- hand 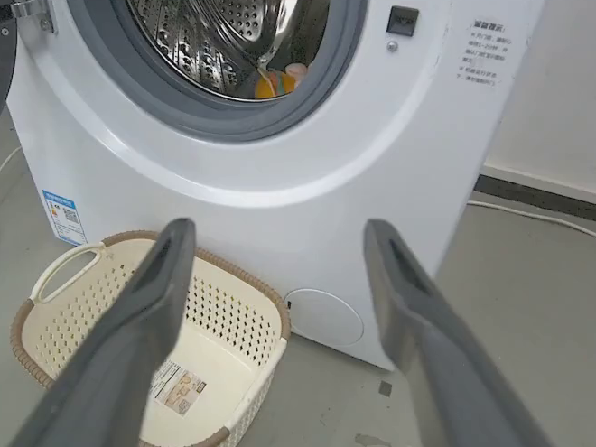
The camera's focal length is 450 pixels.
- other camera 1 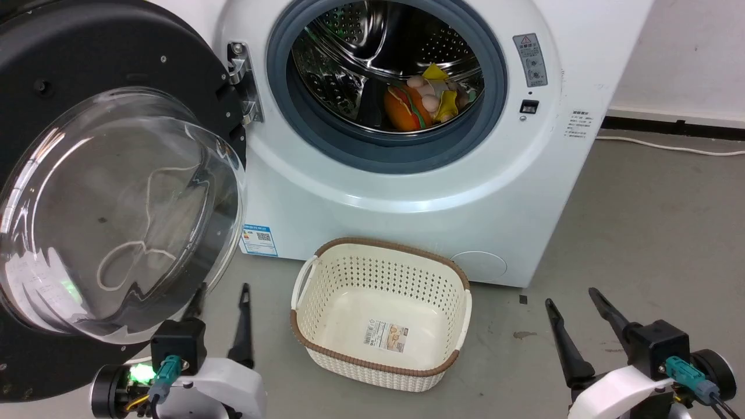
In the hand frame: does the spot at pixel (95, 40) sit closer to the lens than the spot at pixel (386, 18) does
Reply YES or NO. NO
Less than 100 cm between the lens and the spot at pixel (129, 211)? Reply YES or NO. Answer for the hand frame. YES
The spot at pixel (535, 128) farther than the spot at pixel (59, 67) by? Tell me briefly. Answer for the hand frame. By about 35.6 cm.
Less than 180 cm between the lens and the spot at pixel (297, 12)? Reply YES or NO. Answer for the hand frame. YES
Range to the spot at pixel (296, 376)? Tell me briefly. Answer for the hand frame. Roughly 64.9 cm.
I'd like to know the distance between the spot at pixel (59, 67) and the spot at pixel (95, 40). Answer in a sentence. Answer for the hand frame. I'd say 8.2 cm.
